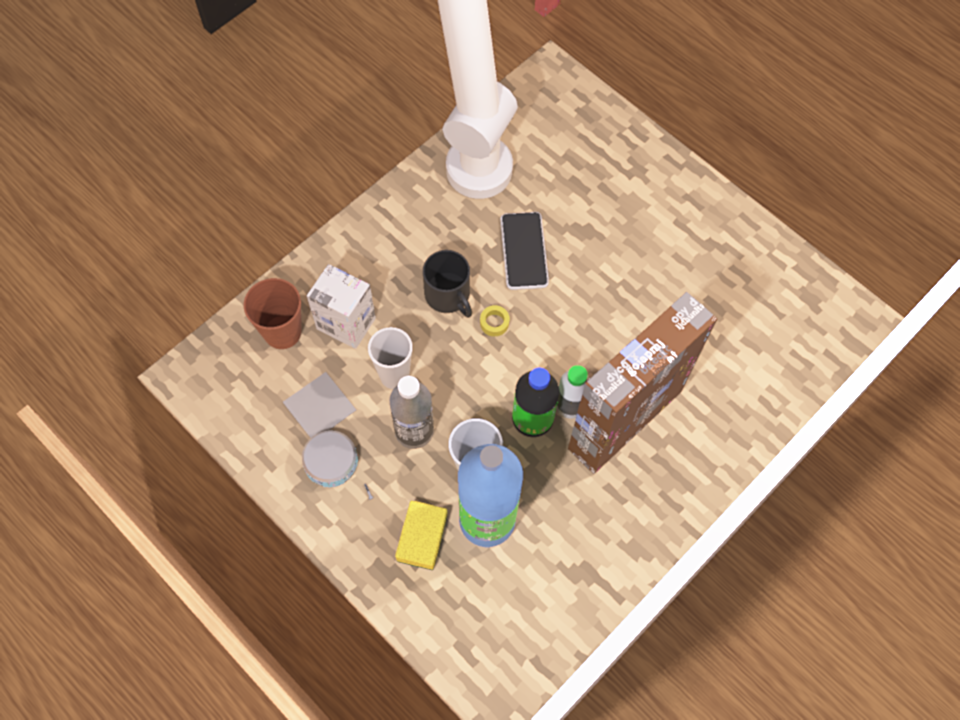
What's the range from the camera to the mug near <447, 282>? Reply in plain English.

I'd say 1.85 metres.

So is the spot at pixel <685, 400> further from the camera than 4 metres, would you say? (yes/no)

no

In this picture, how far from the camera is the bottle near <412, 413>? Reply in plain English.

It's about 1.60 metres away.

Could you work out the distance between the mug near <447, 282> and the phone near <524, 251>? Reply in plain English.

That's roughly 0.14 metres.

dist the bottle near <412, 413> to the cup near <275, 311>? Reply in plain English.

About 0.35 metres.

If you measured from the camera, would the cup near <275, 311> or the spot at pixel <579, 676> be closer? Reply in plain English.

The spot at pixel <579, 676> is closest.

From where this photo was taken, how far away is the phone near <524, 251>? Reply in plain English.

About 1.87 metres from the camera.

